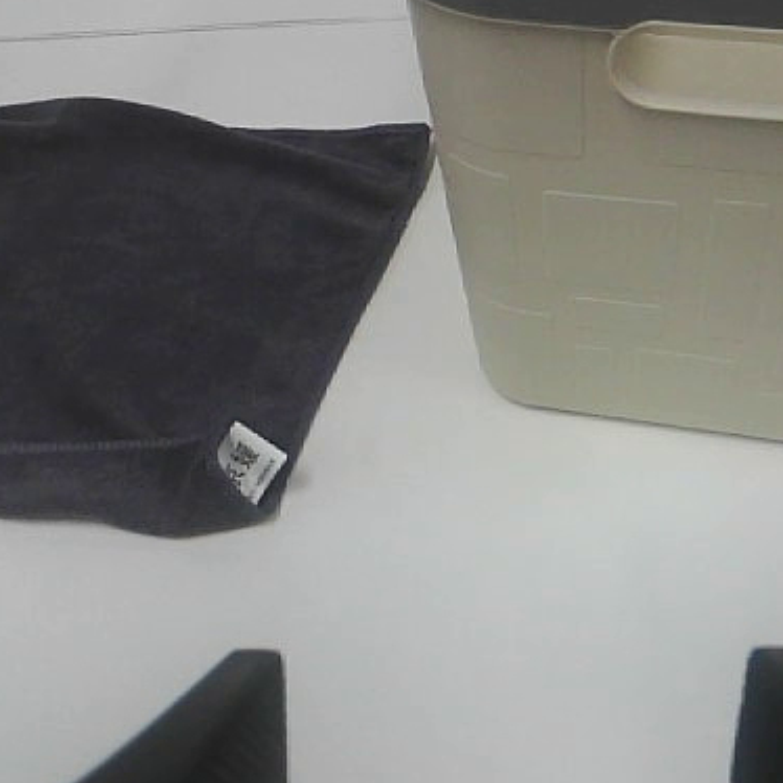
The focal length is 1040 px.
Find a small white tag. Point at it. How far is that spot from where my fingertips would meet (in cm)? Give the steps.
Where the fingertips would meet: pixel (510, 722), depth ≈ 12.0 cm
Small white tag: pixel (250, 461), depth ≈ 43.2 cm
Ahead = object depth - fingertip depth = 43.2 - 12.0 = 31.2 cm
Right of the fingertips ≈ -10.7 cm
Down from the fingertips ≈ -2.7 cm
Straight-line distance = sqrt(ahead^2 + right^2 + down^2) = sqrt(31.2^2 + (-10.7)^2 + (-2.7)^2) = 33.1 cm
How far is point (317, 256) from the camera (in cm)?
53.9
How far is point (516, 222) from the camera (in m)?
0.371
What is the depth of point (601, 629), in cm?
39.9
